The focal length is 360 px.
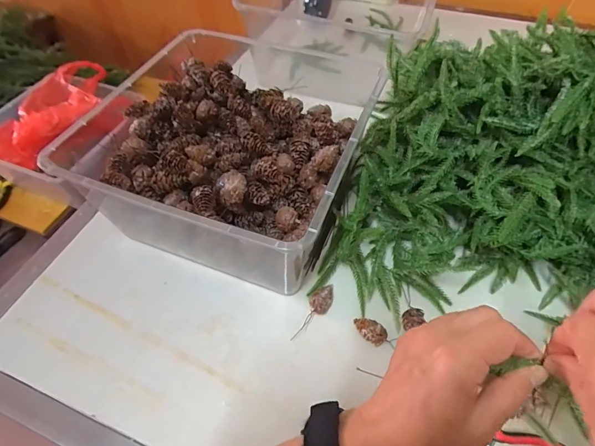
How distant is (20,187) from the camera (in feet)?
2.819

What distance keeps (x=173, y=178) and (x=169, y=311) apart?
152mm

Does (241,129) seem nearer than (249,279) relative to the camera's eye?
No

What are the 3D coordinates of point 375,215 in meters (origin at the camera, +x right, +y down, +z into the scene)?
(0.103, -0.010, 0.476)

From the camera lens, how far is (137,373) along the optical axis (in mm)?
373

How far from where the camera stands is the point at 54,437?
12.97 inches

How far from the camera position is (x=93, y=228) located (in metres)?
0.477

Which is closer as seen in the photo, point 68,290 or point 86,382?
point 86,382

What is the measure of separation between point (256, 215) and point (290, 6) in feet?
1.954

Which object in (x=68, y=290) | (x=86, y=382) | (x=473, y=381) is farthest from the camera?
(x=68, y=290)

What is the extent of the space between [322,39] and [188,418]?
0.732m

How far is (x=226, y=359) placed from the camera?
1.252ft

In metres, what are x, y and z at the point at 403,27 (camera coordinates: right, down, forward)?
(0.228, -0.422, 0.776)

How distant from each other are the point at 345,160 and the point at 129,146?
0.742ft

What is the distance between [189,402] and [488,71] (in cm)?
49.5

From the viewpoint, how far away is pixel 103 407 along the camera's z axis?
351 mm

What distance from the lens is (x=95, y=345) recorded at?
38.8cm

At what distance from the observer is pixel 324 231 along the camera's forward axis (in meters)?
0.473

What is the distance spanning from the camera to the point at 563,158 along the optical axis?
40.7 cm

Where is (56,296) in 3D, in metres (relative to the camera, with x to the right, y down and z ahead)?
(-0.280, 0.086, 0.417)

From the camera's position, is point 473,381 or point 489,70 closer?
point 473,381

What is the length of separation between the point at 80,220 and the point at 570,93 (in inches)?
24.07

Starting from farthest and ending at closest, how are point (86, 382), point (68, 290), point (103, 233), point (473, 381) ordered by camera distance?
point (103, 233) > point (68, 290) > point (86, 382) > point (473, 381)
